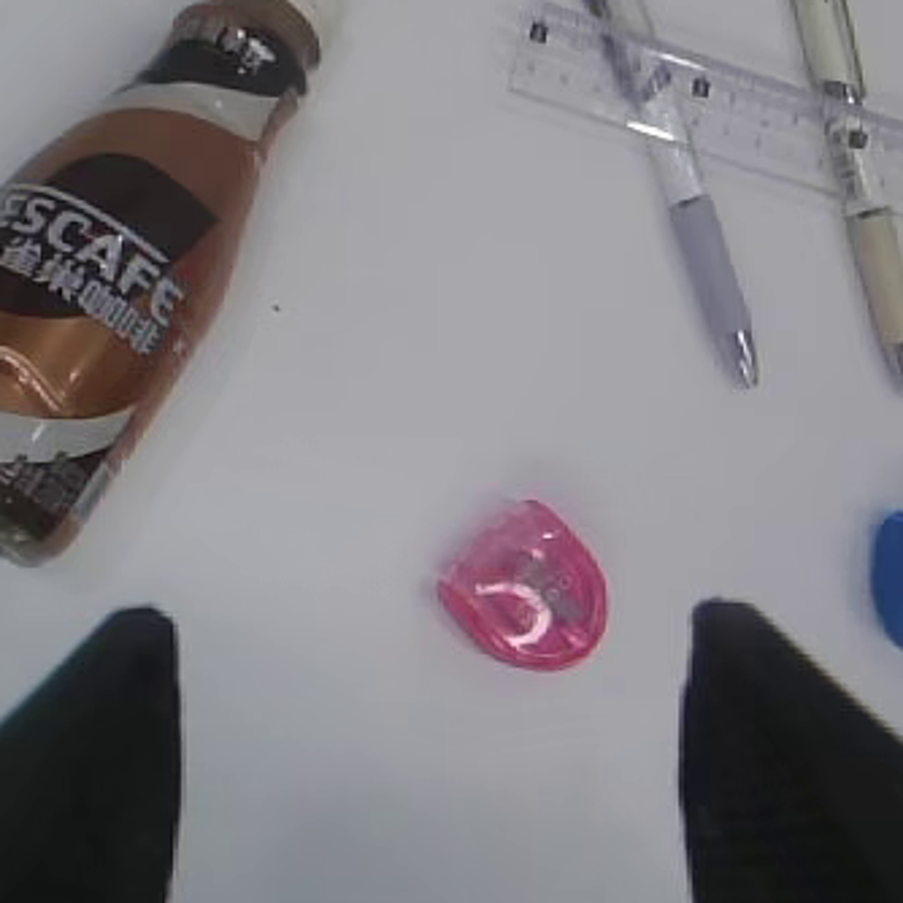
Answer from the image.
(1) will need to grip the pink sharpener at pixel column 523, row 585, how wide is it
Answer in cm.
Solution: approximately 4.2 centimetres
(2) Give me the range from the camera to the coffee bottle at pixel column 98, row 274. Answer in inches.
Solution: approximately 11.3 inches
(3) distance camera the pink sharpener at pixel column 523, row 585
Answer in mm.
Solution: approximately 341 millimetres
